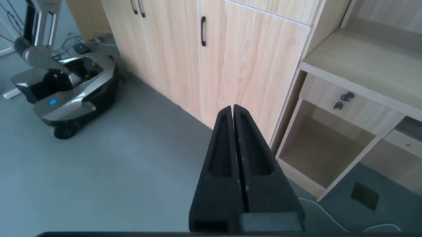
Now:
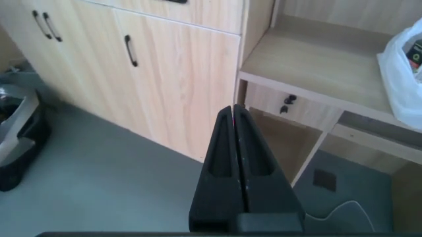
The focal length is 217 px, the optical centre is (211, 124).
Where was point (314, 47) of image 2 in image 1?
[384, 51]
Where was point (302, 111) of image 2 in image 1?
[358, 111]
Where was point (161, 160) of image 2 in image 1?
[204, 140]
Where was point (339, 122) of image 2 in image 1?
[396, 128]
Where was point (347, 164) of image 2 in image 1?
[394, 186]
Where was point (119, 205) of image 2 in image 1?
[161, 168]
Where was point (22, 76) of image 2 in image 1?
[102, 46]
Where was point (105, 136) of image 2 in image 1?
[159, 108]
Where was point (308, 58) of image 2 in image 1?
[375, 61]
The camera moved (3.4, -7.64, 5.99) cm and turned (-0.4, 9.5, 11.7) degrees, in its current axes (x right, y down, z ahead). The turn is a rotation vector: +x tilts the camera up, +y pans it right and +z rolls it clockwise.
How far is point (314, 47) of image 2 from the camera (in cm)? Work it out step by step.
Match in image 1: (384, 51)
Lens distortion: small
Corrected for the turn = (384, 51) rotated by (0.4, -9.5, -11.7) degrees = (316, 30)
Parallax in y = 30 − 47 = -17 px
Pixels from centre = 30 − 124 = -94 px
Depth = (focal length × move down − pixels from centre × move ahead) / parallax = (217 × (-7.64) − (-94) × 5.99) / (-17) = (-1657.88 − (-563.06)) / (-17) = -1094.82 / (-17) = 64.4 cm
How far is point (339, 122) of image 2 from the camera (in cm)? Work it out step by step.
Match in image 1: (396, 128)
Lens distortion: small
Corrected for the turn = (396, 128) rotated by (0.4, -9.5, -11.7) degrees = (339, 96)
Parallax in y = 96 − 122 = -26 px
Pixels from centre = 96 − 124 = -28 px
Depth = (focal length × move down − pixels from centre × move ahead) / parallax = (217 × (-7.64) − (-28) × 5.99) / (-26) = (-1657.88 − (-167.72)) / (-26) = -1490.16 / (-26) = 57.3 cm
